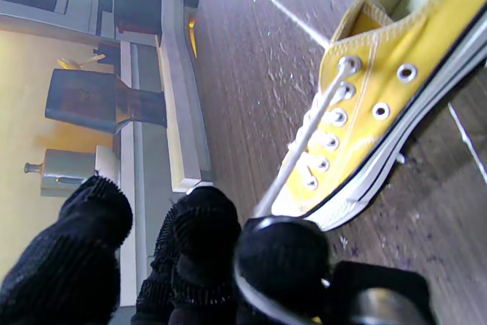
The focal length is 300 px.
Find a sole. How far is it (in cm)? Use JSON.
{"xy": [470, 55], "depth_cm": 14.2}
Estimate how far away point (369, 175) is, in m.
0.194
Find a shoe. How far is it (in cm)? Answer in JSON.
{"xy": [424, 27], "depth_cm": 13.6}
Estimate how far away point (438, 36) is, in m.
0.136
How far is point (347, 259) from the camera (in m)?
0.238
